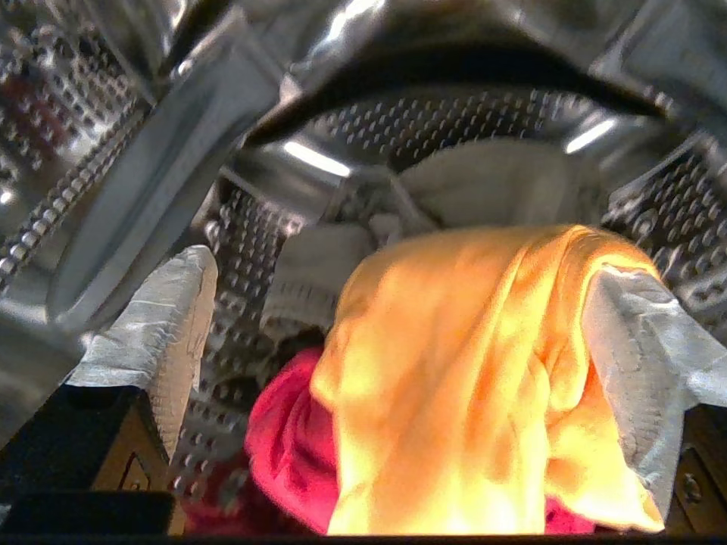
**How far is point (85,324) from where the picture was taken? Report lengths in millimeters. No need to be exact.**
About 306 millimeters.

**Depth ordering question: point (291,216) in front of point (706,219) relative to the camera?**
No.

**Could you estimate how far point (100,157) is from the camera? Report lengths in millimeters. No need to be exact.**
About 356 millimeters.

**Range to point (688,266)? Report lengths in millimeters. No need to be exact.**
About 376 millimeters.

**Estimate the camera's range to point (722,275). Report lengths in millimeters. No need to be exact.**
About 354 millimeters.

